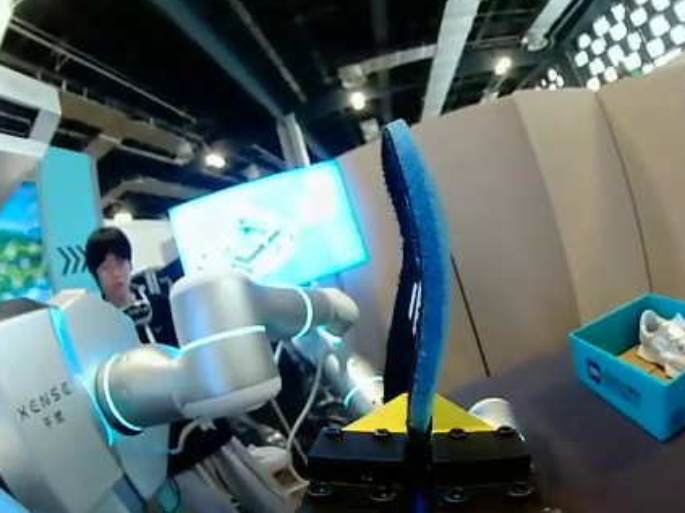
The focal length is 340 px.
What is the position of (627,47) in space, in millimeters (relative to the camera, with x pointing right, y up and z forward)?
(3950, 3295, 3009)

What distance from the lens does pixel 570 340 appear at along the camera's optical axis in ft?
2.26

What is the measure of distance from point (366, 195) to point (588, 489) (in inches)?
75.46

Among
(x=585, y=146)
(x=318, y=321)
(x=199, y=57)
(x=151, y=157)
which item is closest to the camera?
(x=318, y=321)

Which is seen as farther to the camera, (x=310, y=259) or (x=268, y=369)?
(x=310, y=259)

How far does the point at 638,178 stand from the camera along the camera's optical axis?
162.3 centimetres

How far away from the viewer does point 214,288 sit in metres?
0.41

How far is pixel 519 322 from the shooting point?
185.9 cm

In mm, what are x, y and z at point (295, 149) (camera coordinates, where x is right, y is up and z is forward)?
(-859, 1812, 5640)

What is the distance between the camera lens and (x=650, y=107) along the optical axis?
142.1cm

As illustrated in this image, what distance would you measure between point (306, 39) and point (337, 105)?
60.86 inches

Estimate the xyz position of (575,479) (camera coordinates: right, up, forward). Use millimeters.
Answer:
(391, -408, 404)

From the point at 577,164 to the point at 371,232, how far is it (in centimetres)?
136.6

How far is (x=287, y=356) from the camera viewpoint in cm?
227.9

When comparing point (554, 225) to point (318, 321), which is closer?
point (318, 321)

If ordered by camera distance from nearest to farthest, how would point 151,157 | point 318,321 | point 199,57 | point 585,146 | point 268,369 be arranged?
point 268,369 < point 318,321 < point 585,146 < point 199,57 < point 151,157

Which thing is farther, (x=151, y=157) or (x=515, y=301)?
(x=151, y=157)

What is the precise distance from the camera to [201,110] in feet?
16.18

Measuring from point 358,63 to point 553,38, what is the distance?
11.595 ft

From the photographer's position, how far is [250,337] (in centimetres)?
41.5

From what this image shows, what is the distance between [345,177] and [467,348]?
1.34 meters

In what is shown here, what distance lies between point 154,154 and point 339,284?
458.4 cm

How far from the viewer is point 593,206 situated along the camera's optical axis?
1.67 m
